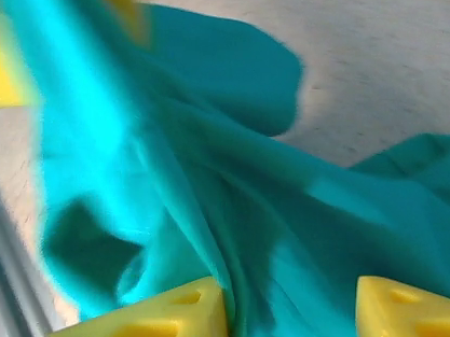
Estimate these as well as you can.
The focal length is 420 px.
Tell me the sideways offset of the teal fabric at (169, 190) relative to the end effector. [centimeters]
2.4 left

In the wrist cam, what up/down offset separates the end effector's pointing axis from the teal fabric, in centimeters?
2.7 up

